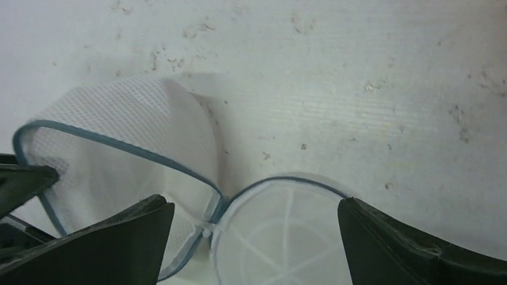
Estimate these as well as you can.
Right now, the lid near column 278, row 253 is 141 mm from the gripper tips.
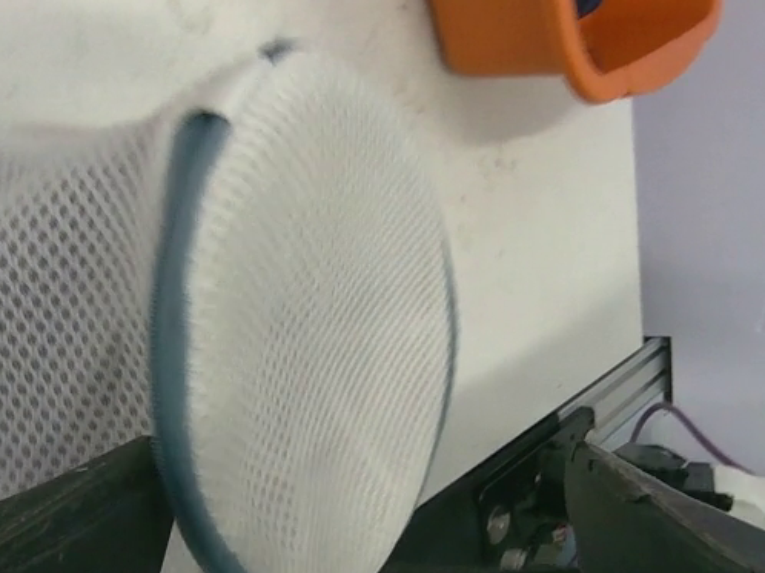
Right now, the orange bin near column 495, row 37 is 327 mm from the gripper tips.
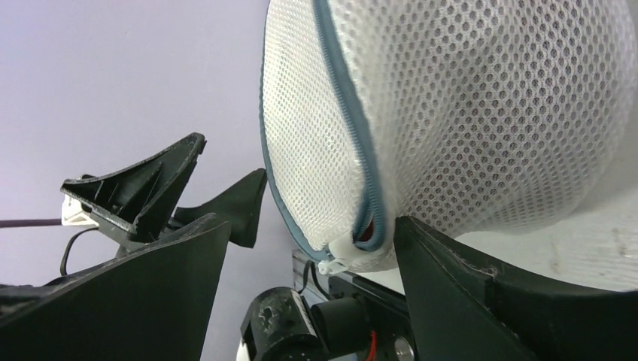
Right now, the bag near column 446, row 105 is 74 mm from the gripper tips.
